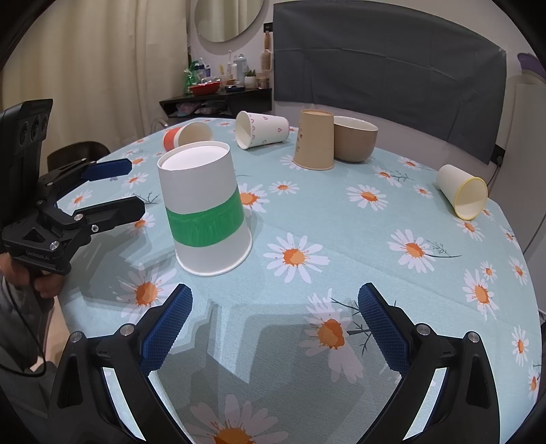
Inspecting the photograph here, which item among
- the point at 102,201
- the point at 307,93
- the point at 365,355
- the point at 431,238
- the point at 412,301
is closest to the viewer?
the point at 365,355

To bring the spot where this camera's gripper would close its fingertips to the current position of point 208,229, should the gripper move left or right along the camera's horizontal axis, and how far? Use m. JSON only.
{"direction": "left", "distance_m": 0.046}

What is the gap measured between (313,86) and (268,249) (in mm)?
988

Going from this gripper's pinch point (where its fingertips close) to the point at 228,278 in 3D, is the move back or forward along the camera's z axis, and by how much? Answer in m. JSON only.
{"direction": "forward", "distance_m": 0.035}

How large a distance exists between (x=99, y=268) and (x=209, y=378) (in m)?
0.160

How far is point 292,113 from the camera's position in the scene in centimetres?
101.3

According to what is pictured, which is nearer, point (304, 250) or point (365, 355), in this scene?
point (365, 355)

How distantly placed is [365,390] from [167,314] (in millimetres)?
126

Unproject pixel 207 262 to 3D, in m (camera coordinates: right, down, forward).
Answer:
(-0.051, 0.027, 0.159)

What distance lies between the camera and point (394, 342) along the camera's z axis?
6.4cm

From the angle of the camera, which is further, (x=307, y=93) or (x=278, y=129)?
(x=307, y=93)

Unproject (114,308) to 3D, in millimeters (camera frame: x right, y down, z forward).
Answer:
(-134, 69, 131)

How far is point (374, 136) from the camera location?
301mm

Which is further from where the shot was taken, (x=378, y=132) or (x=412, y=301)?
(x=378, y=132)

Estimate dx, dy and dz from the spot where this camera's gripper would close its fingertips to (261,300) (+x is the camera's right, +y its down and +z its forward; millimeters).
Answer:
(-9, 18, 20)

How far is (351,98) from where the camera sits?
2.565 feet

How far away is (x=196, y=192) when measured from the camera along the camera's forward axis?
12.6cm

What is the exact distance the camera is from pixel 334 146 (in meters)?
0.323

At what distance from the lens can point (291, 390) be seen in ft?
0.325

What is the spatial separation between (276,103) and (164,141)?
898 millimetres

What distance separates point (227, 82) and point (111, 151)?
819 millimetres

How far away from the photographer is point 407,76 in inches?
22.30

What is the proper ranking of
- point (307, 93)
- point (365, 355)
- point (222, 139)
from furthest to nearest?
point (307, 93) > point (222, 139) > point (365, 355)

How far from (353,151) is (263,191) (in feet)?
0.568

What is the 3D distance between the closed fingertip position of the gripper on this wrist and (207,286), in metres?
0.061

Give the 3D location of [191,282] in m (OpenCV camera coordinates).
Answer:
(-0.066, 0.045, 0.159)

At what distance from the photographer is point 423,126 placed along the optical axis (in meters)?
0.659
